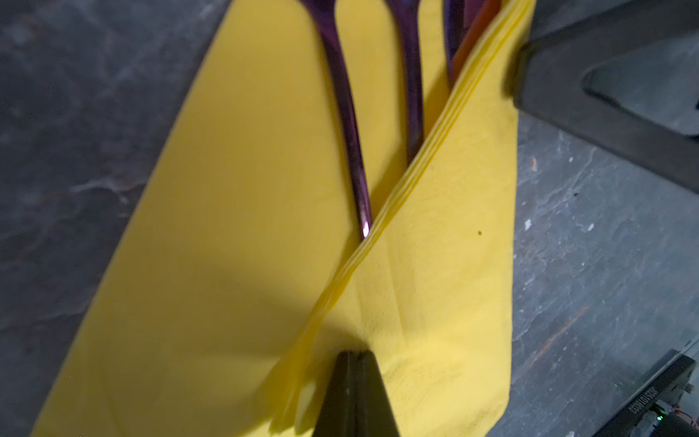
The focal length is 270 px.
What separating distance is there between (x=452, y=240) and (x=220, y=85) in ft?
0.259

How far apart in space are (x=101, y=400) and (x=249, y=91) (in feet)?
0.250

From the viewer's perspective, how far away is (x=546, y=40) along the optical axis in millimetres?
71

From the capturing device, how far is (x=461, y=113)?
0.080 m

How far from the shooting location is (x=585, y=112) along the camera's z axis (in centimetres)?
7.3

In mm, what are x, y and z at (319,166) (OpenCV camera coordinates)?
(-8, -13, 71)

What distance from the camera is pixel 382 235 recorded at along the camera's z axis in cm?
8.3

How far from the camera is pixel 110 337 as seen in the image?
0.065 m

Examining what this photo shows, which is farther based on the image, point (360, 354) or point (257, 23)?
point (360, 354)

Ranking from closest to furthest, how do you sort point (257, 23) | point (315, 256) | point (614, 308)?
point (257, 23), point (315, 256), point (614, 308)

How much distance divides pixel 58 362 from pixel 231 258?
0.137ft

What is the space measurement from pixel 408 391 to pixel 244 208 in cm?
8.7

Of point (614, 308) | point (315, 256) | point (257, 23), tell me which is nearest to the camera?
point (257, 23)

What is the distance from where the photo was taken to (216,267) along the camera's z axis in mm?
69

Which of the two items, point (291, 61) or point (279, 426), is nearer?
point (291, 61)

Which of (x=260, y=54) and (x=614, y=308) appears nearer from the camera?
(x=260, y=54)

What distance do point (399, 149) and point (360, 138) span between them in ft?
0.041

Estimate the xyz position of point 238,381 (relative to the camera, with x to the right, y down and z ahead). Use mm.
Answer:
(-32, 44, 81)

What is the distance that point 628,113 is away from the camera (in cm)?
7.0

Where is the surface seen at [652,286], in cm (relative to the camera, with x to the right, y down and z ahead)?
(22.8, 4.8, 20.3)

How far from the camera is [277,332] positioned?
8.1cm

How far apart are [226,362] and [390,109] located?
79 mm

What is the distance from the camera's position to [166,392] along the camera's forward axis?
0.073 metres
